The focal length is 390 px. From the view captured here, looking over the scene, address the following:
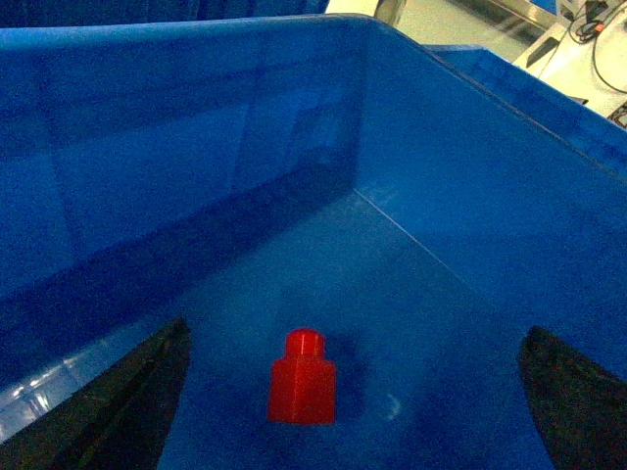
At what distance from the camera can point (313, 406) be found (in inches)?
9.37

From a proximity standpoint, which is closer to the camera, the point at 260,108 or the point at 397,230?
the point at 260,108

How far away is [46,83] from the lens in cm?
17.9

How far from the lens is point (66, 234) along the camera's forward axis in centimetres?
25.0

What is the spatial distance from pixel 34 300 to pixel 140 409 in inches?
9.19

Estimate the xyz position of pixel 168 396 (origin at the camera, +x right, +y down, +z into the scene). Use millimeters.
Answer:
(-29, 30, 78)

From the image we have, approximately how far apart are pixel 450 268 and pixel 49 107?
0.357 meters

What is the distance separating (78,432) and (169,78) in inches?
8.39

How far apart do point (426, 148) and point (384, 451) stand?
26.1 centimetres

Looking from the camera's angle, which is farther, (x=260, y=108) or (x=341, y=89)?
(x=341, y=89)

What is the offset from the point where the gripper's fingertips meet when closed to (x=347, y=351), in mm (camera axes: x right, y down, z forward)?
(14, 62, 209)

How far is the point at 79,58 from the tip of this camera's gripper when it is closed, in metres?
0.182

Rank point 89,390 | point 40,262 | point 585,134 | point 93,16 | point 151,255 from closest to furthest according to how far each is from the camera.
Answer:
point 89,390
point 40,262
point 151,255
point 93,16
point 585,134

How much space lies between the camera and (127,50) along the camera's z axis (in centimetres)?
19.7

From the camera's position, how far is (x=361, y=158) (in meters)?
0.421

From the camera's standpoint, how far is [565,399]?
82mm

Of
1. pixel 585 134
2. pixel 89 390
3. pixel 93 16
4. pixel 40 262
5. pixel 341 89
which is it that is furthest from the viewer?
pixel 585 134

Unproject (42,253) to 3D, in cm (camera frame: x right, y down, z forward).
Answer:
(-17.3, 0.6, 24.6)

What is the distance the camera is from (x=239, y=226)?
1.171 ft

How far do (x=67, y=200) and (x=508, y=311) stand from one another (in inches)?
14.96

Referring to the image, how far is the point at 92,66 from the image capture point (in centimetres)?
18.9

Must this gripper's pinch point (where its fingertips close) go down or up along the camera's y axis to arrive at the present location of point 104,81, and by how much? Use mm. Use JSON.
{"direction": "up", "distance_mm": 106}

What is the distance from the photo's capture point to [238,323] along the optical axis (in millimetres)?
296

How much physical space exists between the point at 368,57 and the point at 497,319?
10.99 inches

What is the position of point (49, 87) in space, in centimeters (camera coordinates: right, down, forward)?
(-12.4, -7.3, 18.1)

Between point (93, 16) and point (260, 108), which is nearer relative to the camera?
point (260, 108)

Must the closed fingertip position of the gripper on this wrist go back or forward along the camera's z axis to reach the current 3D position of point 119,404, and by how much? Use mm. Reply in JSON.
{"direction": "back", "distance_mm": 28}
